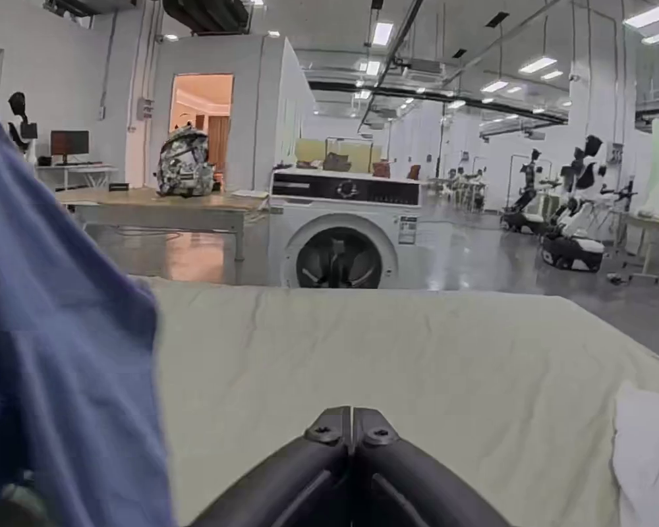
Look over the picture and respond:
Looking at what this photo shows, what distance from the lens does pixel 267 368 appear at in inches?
22.47

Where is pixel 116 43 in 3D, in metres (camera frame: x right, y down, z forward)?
(-3.631, -3.614, 4.939)

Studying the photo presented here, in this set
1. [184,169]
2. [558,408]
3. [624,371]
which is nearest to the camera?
[558,408]

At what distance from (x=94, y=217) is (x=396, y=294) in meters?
1.198

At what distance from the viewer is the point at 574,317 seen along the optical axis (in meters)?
0.813

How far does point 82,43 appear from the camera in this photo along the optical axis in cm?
462.0

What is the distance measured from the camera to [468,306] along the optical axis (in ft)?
2.857

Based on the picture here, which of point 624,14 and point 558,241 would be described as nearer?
point 558,241

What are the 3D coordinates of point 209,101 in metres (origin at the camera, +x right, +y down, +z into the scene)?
(-2.238, -2.950, 6.282)

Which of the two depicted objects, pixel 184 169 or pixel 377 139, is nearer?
pixel 184 169

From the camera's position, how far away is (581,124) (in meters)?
5.279

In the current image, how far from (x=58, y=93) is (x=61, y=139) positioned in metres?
0.880

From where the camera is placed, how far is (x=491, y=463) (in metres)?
0.375

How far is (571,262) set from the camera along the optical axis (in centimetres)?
360.1

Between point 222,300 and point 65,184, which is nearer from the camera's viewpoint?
point 222,300

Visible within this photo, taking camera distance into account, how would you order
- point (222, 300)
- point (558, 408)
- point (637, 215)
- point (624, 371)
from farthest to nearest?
point (637, 215) > point (222, 300) > point (624, 371) > point (558, 408)

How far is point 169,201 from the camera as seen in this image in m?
1.291

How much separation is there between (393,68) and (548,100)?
3.503 meters

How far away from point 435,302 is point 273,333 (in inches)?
16.36

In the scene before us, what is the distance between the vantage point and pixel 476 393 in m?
0.518

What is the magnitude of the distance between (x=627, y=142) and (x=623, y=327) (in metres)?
4.859

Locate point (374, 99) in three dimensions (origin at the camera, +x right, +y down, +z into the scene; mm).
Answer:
(913, -3390, 7242)

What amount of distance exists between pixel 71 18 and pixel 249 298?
6.767 metres
